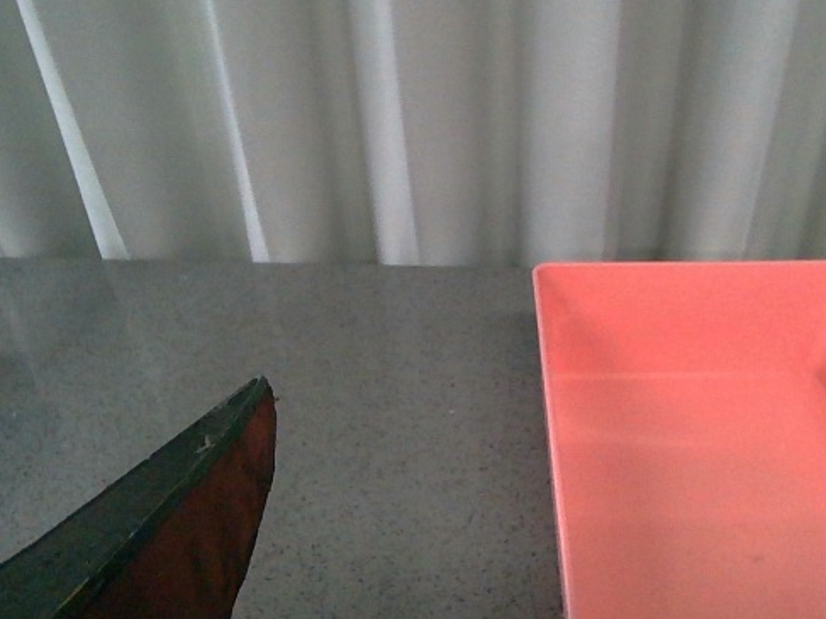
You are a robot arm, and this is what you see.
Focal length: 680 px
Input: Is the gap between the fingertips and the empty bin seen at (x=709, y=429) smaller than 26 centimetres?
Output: no
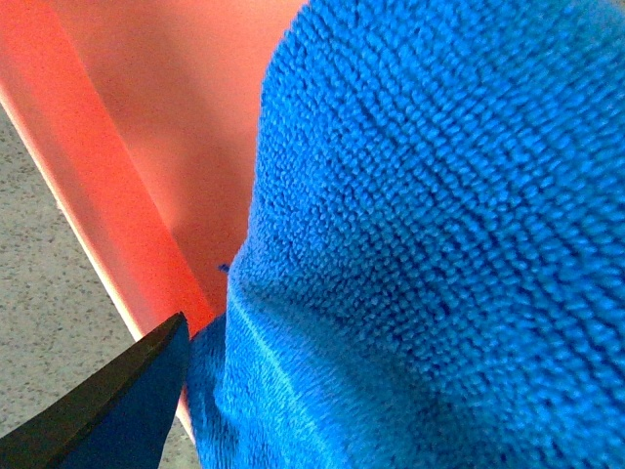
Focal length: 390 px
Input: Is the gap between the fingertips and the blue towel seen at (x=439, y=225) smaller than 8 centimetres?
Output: yes
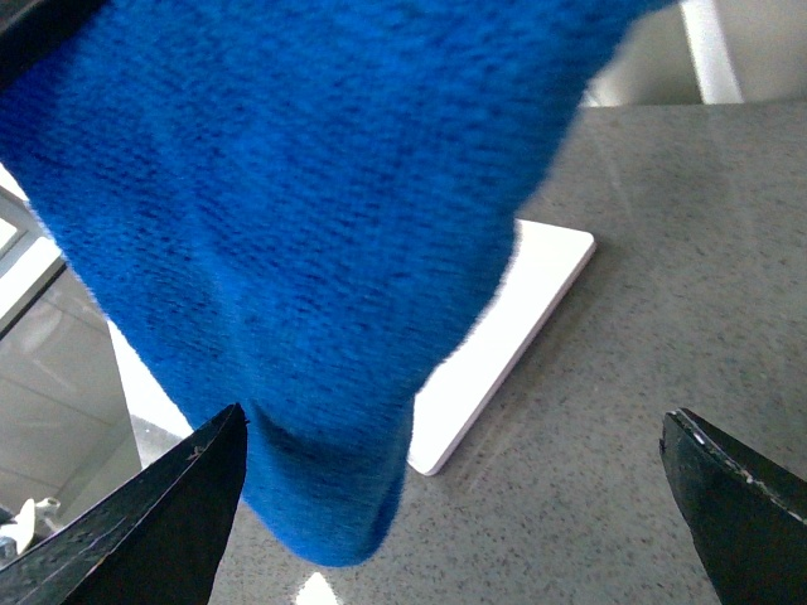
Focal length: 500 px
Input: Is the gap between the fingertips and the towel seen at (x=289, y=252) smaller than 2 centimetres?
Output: no
